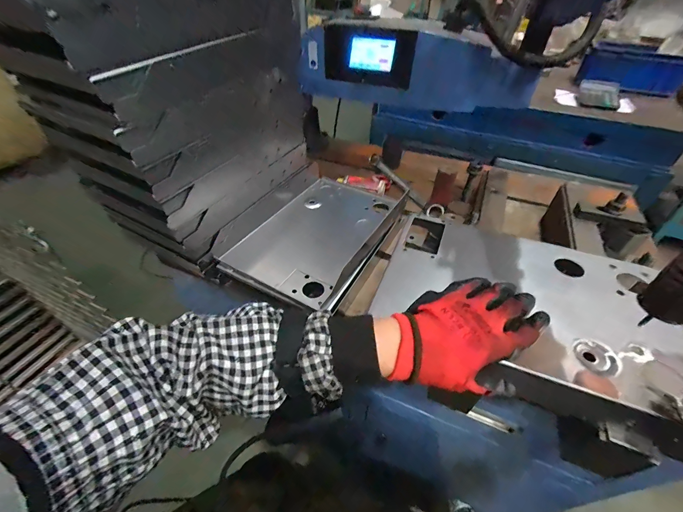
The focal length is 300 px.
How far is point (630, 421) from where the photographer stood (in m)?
0.27

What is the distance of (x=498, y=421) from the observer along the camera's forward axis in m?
0.50

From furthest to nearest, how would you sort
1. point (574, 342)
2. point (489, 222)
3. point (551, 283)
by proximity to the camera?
point (489, 222) > point (551, 283) > point (574, 342)

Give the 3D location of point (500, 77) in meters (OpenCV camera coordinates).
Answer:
(0.315, -0.354, 0.611)

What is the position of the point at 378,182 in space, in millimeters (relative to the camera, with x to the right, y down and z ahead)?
(83, -164, 682)

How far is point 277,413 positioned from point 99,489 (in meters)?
0.40

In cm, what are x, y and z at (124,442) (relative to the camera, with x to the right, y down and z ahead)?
(-13.7, 11.7, 19.0)

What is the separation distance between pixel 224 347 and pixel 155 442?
76mm

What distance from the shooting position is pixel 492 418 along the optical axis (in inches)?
19.68

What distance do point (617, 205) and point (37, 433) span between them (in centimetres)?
72.6

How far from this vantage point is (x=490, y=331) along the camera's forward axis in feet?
0.86

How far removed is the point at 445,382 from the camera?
0.845 ft

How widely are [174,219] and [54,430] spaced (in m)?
0.27

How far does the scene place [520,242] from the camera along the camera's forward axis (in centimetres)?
40.7

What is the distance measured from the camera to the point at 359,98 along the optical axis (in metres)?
0.96

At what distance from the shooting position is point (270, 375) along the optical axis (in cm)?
25.3

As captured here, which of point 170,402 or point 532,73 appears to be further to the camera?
point 532,73

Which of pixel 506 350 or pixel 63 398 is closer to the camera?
pixel 63 398

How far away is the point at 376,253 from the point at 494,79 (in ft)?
1.46

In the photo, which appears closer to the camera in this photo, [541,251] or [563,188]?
[541,251]

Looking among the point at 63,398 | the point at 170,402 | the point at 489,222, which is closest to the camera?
the point at 63,398

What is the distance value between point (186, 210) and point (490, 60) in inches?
24.41

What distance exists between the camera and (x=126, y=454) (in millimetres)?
189
